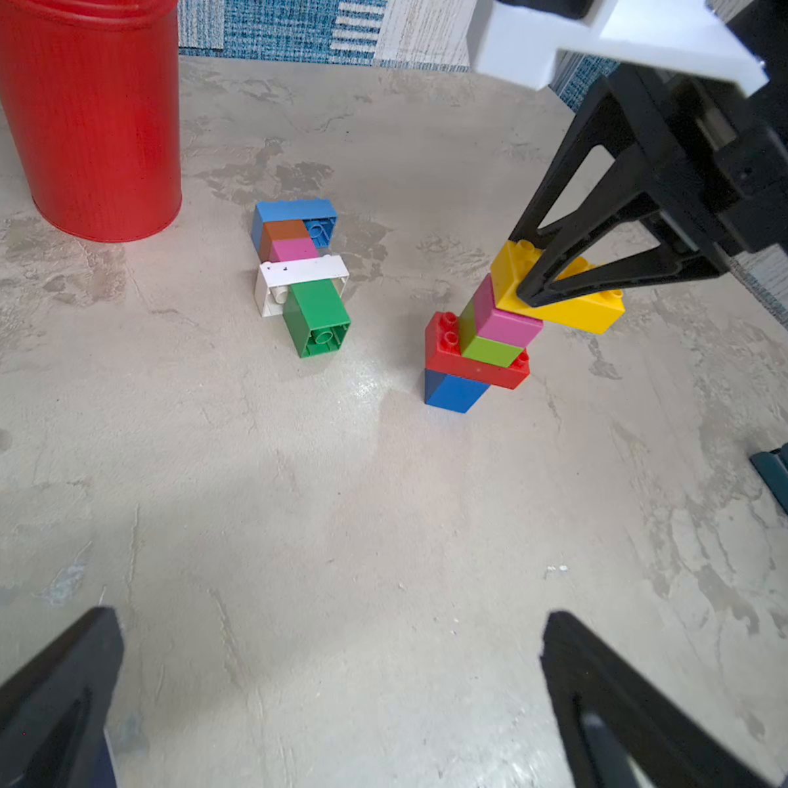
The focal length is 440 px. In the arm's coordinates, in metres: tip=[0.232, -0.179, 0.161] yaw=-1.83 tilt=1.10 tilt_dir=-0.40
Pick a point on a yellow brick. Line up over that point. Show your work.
Yellow brick: at (570, 309)
Where the gripper would land: (257, 675)
Error right in the image: about 0.142 m
Error up in the image: about 0.154 m
Image right, in the arm's axes = (cos(yaw), sin(yaw)) = (cos(-1.83), sin(-1.83)) = (-0.256, -0.967)
Image up, in the arm's axes = (-sin(yaw), cos(yaw)) = (0.967, -0.256)
Move = error right * image right + error up * image up = 0.142 * (-0.256, -0.967) + 0.154 * (0.967, -0.256) = (0.113, -0.177) m
Goal = tip + move = (0.232, -0.179) + (0.113, -0.177) = (0.345, -0.356) m
Distance to move = sqrt(0.113^2 + (-0.177)^2) = 0.210 m
Lined up before the move (within 0.02 m)? 0.210 >= 0.02, so no
